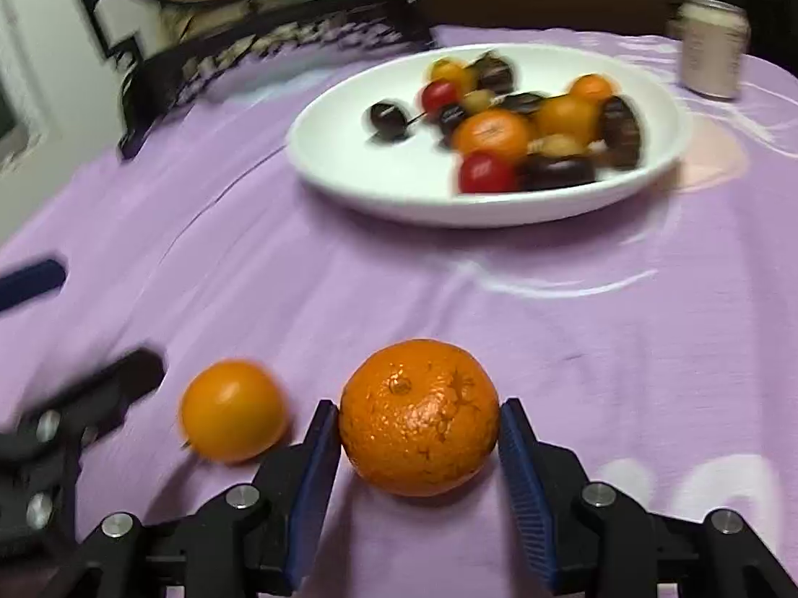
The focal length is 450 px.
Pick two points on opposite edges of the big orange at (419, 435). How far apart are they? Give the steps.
Real span ≈ 4.3 cm
Endpoints: (419, 339), (419, 497)
Span in pixels = 497 - 339 = 158 px
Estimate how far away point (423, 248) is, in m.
0.215
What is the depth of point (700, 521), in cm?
10.6
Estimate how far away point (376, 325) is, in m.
0.186
